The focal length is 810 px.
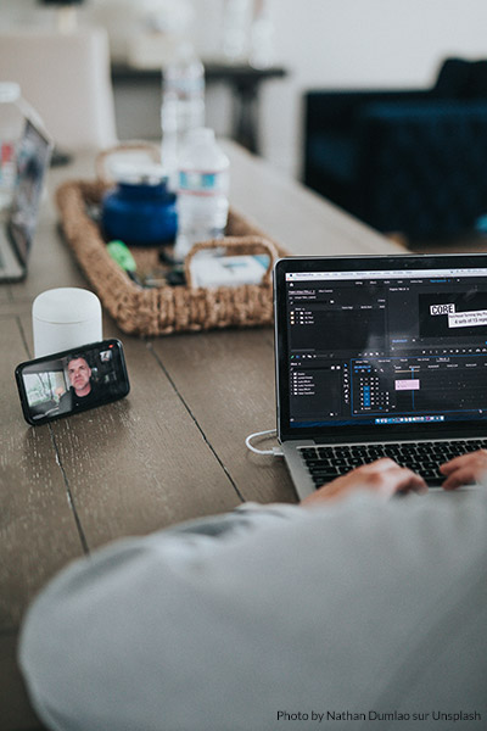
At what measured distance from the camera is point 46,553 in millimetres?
812

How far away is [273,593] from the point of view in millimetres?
541

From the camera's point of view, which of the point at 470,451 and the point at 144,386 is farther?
the point at 144,386

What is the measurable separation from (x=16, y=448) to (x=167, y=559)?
0.52 metres

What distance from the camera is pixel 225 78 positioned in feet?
14.8

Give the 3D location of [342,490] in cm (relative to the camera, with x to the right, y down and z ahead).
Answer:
(10, 12, 81)

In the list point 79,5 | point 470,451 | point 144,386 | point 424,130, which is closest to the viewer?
point 470,451

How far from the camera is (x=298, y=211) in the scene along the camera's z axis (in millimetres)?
2086

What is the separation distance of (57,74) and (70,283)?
144 cm

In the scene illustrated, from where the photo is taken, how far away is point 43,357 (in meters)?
1.02

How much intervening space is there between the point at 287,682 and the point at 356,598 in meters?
0.09

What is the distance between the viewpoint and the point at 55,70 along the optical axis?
2717 millimetres

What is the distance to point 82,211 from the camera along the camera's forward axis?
6.02 feet

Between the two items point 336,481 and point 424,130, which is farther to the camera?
point 424,130

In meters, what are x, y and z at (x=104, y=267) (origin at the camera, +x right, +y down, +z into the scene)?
(-0.25, -0.18, 1.47)

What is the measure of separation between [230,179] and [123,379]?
1377mm

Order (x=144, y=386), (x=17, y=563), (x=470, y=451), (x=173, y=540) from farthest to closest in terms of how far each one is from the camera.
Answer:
(x=144, y=386) > (x=470, y=451) > (x=17, y=563) > (x=173, y=540)

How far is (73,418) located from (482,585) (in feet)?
2.06

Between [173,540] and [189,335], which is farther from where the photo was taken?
[189,335]

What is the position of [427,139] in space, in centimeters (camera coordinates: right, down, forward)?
(82, -100, 361)

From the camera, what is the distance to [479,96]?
3.92 m

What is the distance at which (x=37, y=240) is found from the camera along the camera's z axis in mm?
1823

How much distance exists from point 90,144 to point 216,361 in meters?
1.72
